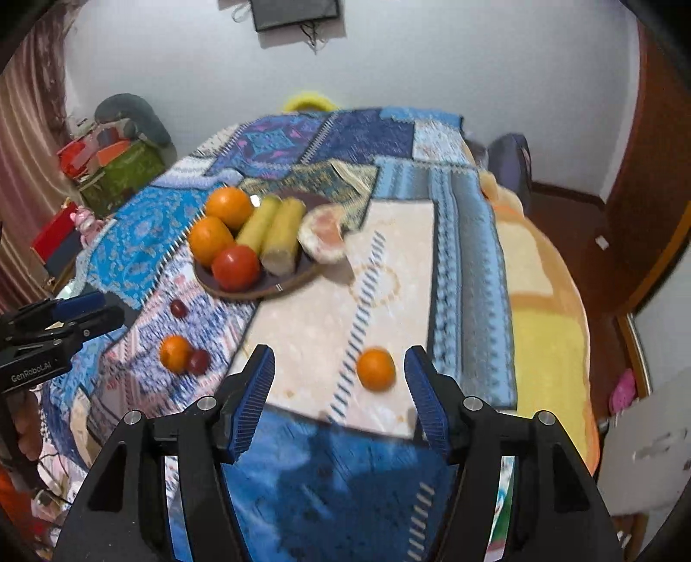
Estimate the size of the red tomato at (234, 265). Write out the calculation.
Real span ~ 4.6 cm
Endpoints: (225, 249), (247, 289)
Span in pixels = sqrt((247 - 225)**2 + (289 - 249)**2) = 46 px
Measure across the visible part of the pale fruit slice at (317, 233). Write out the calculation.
Real span ~ 4.7 cm
Endpoints: (297, 234), (341, 233)
Span in pixels = sqrt((341 - 297)**2 + (234 - 233)**2) = 44 px
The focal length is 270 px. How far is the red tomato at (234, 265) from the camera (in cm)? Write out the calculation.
Depth = focal length * real span / span in pixels = 270 * 4.6 / 46 = 27.0 cm
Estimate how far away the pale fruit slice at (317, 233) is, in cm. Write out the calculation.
Depth = focal length * real span / span in pixels = 270 * 4.7 / 44 = 28.8 cm
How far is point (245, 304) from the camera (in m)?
0.266
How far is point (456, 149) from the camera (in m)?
0.422
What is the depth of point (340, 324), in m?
0.248
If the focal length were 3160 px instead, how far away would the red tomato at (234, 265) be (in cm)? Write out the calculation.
Depth = focal length * real span / span in pixels = 3160 * 4.6 / 46 = 316.0 cm
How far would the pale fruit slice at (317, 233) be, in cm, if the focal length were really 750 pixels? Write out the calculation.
Depth = focal length * real span / span in pixels = 750 * 4.7 / 44 = 80.1 cm
